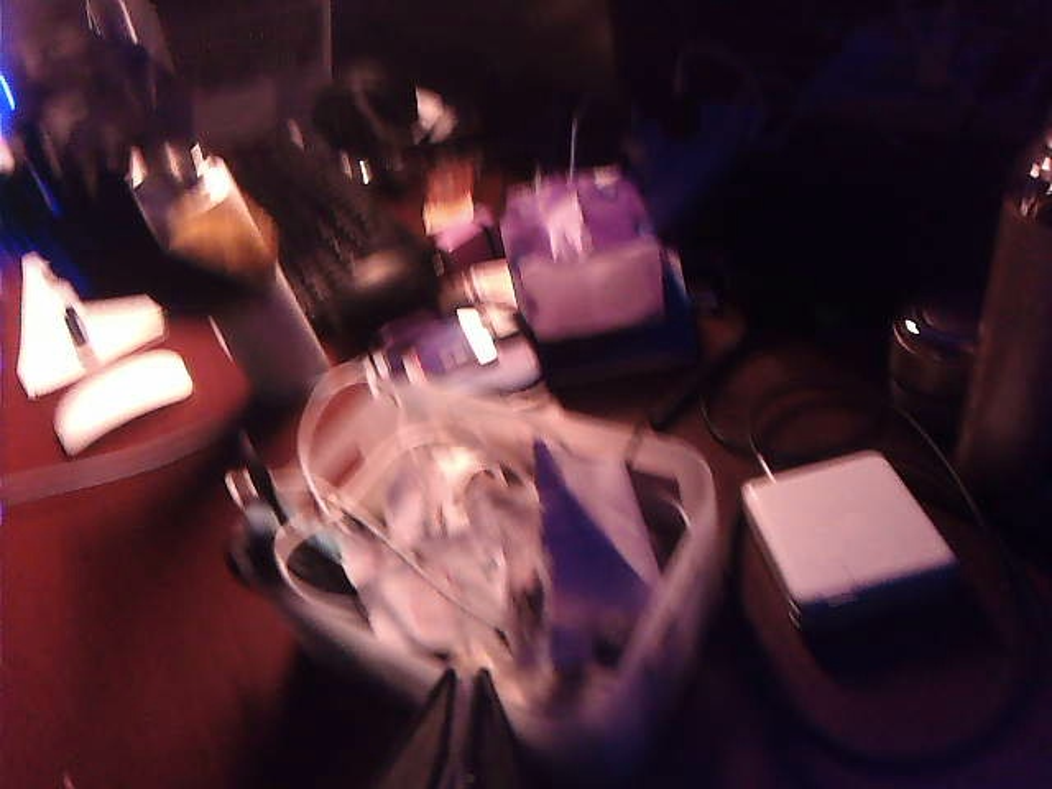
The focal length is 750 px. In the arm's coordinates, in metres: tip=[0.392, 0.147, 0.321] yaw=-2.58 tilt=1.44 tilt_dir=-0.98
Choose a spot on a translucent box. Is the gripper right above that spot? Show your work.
Translucent box: at (493, 543)
Where the gripper would land: below the picture
Error right in the picture ≈ -0.054 m
Error up in the picture ≈ 0.183 m
Picture right, in the arm's axes = (cos(yaw), sin(yaw)) = (cos(-2.58), sin(-2.58)) = (-0.846, -0.533)
Picture up, in the arm's axes = (-sin(yaw), cos(yaw)) = (0.533, -0.846)
Move = error right * picture right + error up * picture up = -0.054 * (-0.846, -0.533) + 0.183 * (0.533, -0.846) = (0.143, -0.126) m
Goal = tip + move = (0.392, 0.147) + (0.143, -0.126) = (0.535, 0.021) m
Length of the move = sqrt(0.143^2 + (-0.126)^2) = 0.191 m
Lined up (within 0.02 m)? 0.191 >= 0.02, so no
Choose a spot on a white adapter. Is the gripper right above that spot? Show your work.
White adapter: at (847, 543)
Where the gripper would land: below the picture
Error right in the picture ≈ 0.117 m
Error up in the picture ≈ 0.195 m
Picture right, in the arm's axes = (cos(yaw), sin(yaw)) = (cos(-2.58), sin(-2.58)) = (-0.846, -0.533)
Picture up, in the arm's axes = (-sin(yaw), cos(yaw)) = (0.533, -0.846)
Move = error right * picture right + error up * picture up = 0.117 * (-0.846, -0.533) + 0.195 * (0.533, -0.846) = (0.005, -0.227) m
Goal = tip + move = (0.392, 0.147) + (0.005, -0.227) = (0.397, -0.080) m
Length of the move = sqrt(0.005^2 + (-0.227)^2) = 0.227 m
Lined up (within 0.02 m)? 0.227 >= 0.02, so no
